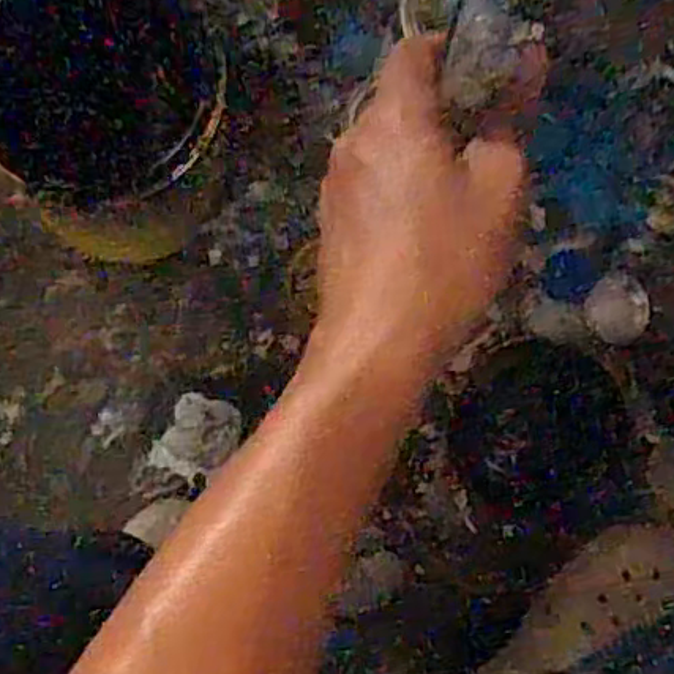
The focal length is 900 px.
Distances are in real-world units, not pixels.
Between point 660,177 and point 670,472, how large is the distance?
0.787 feet

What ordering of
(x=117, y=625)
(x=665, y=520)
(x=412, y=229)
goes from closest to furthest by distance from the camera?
(x=117, y=625), (x=412, y=229), (x=665, y=520)

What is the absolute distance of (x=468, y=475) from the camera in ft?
2.493

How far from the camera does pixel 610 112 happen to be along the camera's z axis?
75.8 cm

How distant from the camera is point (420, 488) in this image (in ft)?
2.478

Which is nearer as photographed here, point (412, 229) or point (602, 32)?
point (412, 229)

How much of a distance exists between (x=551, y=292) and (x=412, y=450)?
0.176 metres

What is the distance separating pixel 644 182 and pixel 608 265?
0.072 metres

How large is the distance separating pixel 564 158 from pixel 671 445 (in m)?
0.253

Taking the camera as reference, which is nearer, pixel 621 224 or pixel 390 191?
pixel 390 191

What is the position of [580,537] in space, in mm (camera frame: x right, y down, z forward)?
(200, 166, 741)

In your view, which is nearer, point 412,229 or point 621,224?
point 412,229

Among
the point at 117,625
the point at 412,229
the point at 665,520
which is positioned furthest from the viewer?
the point at 665,520

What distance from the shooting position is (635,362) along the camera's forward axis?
2.500 ft

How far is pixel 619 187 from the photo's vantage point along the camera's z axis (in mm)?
762

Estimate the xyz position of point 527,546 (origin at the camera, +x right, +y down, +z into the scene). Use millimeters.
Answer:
(158, 174, 743)

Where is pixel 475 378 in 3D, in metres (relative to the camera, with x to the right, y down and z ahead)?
(0.117, 0.036, 0.768)

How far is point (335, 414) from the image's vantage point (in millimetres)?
304

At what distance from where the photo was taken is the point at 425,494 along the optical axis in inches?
29.73

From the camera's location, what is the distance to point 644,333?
30.06 inches

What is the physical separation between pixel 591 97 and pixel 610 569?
38.5 cm

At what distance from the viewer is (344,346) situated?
1.022ft

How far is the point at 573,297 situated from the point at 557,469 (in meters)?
0.145
